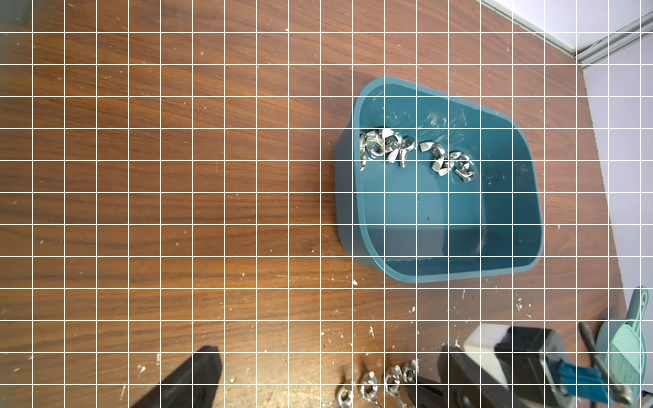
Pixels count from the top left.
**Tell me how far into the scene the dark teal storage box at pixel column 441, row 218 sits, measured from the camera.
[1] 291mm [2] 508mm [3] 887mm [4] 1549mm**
[1] 291mm

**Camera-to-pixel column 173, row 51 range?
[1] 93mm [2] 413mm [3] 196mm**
[3] 196mm

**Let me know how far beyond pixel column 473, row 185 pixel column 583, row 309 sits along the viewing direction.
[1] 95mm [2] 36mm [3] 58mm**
[1] 95mm

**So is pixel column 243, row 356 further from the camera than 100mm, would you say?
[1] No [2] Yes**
[2] Yes

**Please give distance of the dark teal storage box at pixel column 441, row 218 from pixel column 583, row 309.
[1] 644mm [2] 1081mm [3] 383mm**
[3] 383mm

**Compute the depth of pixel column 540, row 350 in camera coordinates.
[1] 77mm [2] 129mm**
[2] 129mm

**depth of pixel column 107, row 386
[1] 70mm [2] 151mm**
[2] 151mm

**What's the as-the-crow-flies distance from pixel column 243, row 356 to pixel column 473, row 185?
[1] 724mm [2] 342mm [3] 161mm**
[2] 342mm

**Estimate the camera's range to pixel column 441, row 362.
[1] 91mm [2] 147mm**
[1] 91mm

